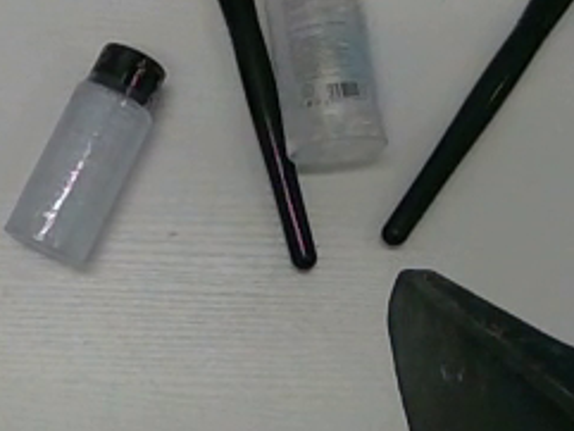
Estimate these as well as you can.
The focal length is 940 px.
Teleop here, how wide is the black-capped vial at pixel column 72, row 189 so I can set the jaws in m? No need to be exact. 0.03 metres.
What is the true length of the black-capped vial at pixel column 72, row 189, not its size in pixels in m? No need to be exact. 0.09 metres.
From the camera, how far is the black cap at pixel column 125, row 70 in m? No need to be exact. 0.38 metres.
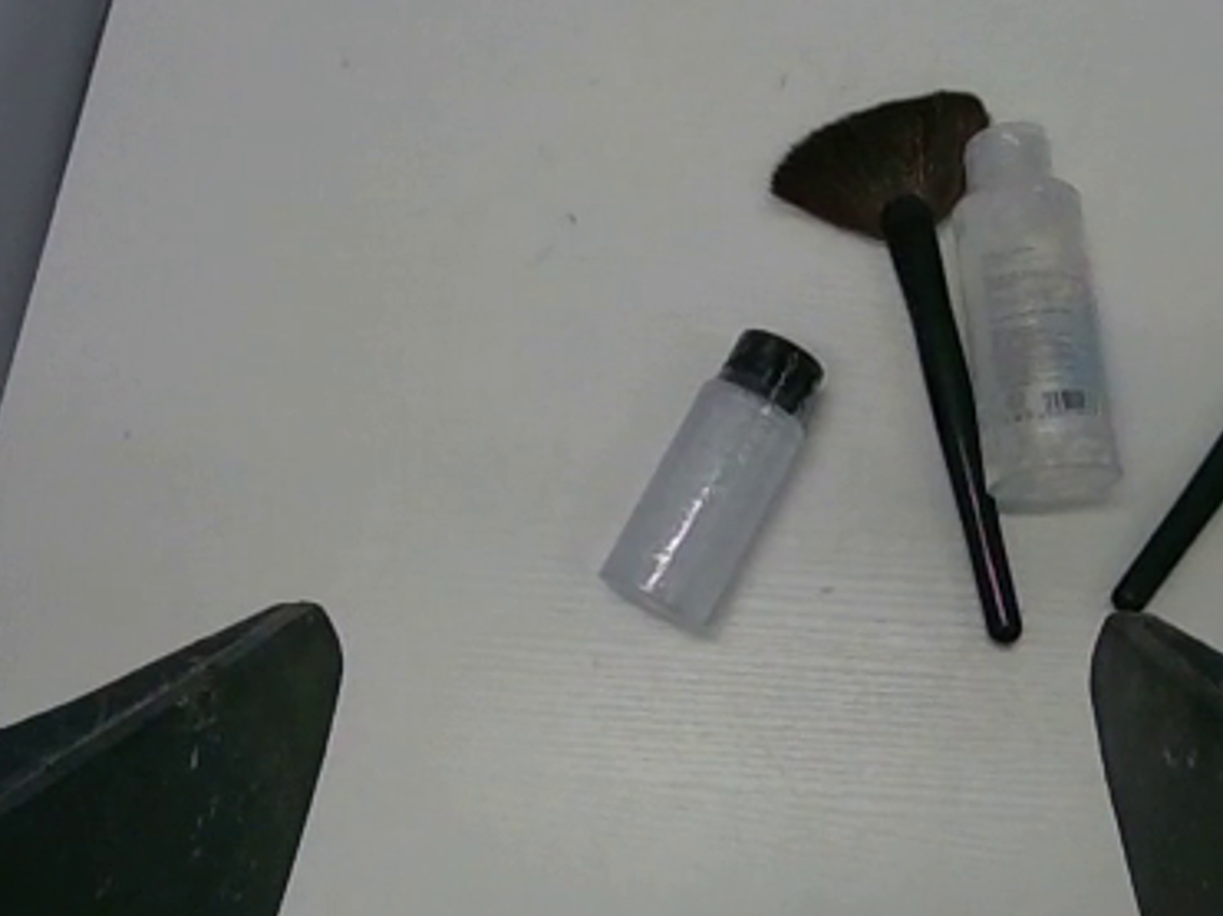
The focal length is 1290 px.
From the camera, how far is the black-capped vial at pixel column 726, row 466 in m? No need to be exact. 0.38 metres.
